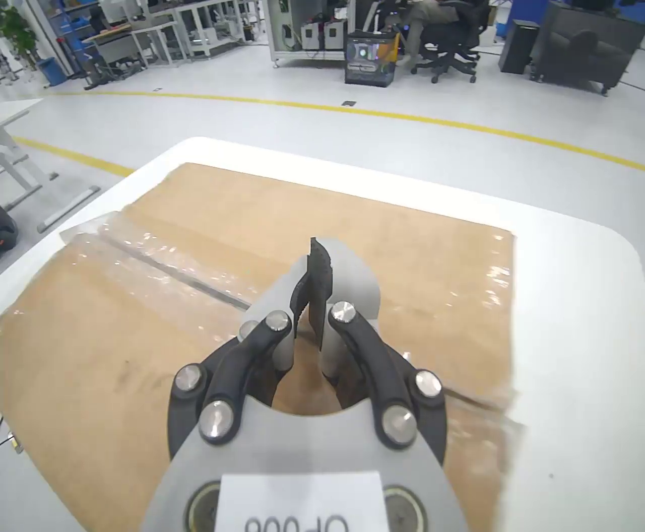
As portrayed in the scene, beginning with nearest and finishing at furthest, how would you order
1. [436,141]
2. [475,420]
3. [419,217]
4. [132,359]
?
[475,420] < [132,359] < [419,217] < [436,141]

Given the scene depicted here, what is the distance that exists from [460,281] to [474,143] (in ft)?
6.49

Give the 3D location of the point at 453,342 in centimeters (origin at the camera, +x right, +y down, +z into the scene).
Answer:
(6.9, 4.0, 11.4)

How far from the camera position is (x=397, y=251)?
0.16 m

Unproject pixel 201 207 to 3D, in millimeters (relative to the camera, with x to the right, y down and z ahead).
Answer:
(-96, -45, 211)

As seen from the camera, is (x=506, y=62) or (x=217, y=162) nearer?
(x=217, y=162)

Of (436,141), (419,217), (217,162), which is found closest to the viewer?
(419,217)

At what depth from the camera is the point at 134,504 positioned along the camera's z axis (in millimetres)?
93

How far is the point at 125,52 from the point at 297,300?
5.93m

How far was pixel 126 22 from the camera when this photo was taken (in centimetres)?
356.5

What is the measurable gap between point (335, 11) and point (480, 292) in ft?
13.58

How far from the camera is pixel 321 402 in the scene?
108 millimetres

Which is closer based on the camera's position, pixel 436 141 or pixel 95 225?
pixel 95 225

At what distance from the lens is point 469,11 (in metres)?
1.93

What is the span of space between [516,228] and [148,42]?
19.248 ft

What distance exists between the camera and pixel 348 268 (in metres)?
0.10

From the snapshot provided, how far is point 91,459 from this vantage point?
10.5 centimetres

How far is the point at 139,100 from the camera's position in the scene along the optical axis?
2.86 metres

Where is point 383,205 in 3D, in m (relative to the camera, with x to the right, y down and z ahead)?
(0.056, -0.042, 0.188)

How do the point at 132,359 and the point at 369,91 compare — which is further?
the point at 369,91

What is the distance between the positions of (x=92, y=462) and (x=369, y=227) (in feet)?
0.65

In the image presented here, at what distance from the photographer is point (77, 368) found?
133mm

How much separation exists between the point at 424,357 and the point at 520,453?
8.78 inches
